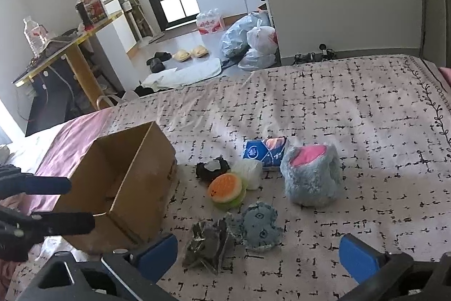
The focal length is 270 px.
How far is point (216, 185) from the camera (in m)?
0.384
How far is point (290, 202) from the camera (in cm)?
37.4
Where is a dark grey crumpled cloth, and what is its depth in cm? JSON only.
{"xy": [208, 246], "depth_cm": 31.9}
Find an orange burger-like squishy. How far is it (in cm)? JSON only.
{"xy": [226, 190], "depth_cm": 37.0}
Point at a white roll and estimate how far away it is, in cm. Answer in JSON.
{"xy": [251, 173], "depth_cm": 39.1}
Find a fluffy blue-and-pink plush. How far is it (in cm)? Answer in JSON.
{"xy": [312, 175], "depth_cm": 32.2}
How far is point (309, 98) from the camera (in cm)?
54.7
